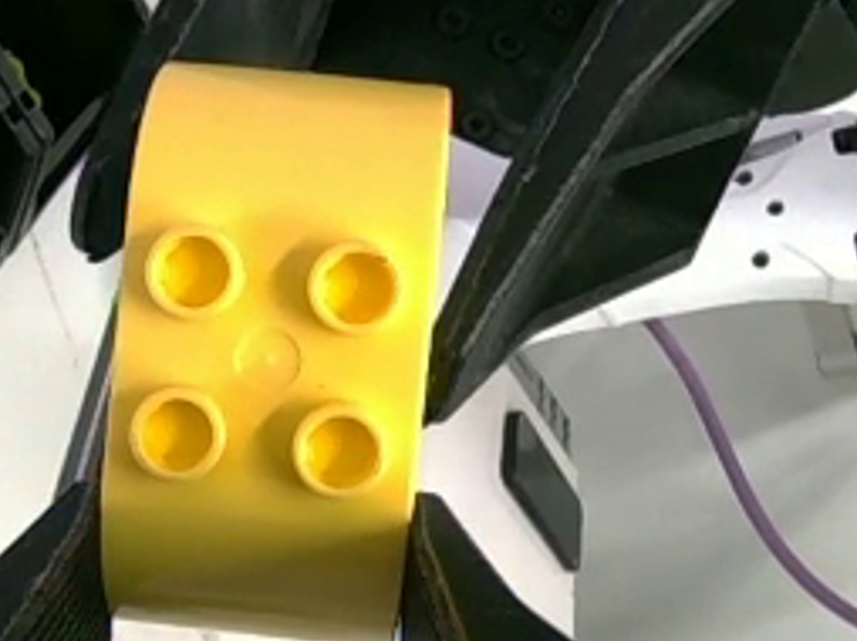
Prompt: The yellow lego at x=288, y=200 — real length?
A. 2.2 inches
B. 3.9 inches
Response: A

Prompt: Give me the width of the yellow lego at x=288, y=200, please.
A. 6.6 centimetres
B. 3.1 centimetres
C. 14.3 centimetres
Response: B

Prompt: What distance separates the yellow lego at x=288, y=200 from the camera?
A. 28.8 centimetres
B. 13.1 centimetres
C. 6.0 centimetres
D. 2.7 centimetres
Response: B

